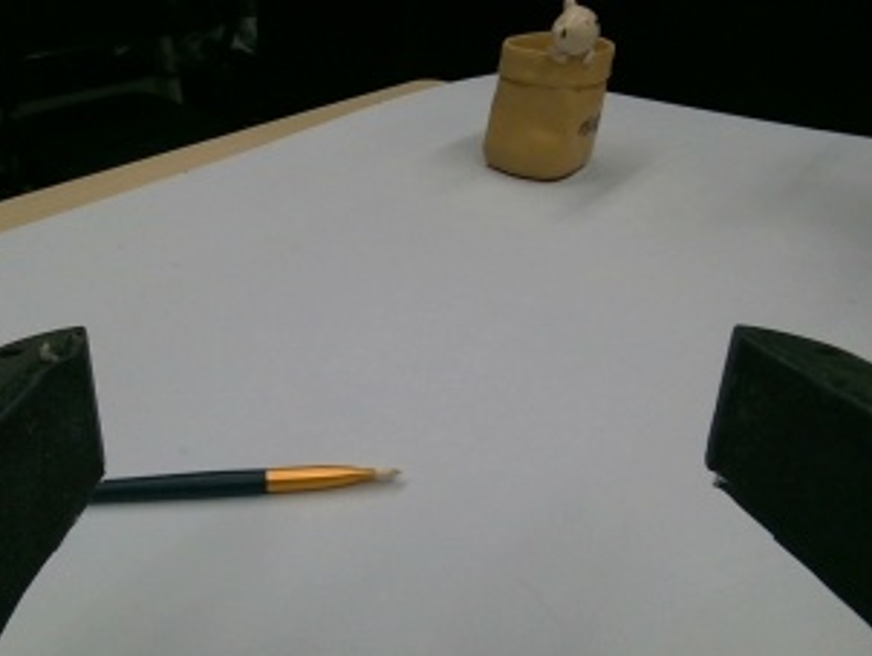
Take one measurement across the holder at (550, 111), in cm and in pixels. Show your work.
Real size ~ 6.9 cm
Opposite edges: (498, 79), (603, 100)
Size in the image = sqrt((603 - 498)**2 + (100 - 79)**2) = 107 px
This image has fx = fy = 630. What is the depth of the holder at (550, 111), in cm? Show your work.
Distance from the camera = focal length * real size / size in the image = 630 * 6.9 / 107 = 40.6 cm
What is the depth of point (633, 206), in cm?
38.6
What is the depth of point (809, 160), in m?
0.450
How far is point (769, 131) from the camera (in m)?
0.508
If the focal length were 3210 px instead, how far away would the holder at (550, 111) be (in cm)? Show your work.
Distance from the camera = focal length * real size / size in the image = 3210 * 6.9 / 107 = 207.0 cm
